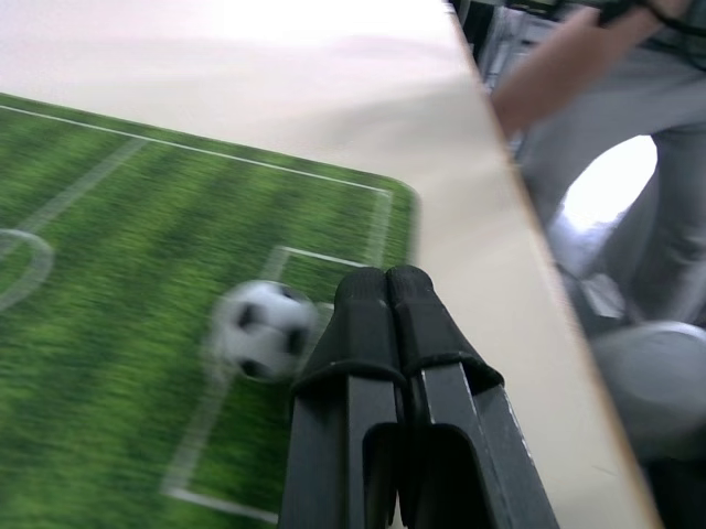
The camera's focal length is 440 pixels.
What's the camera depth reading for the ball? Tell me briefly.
Looks like 3.9 in.
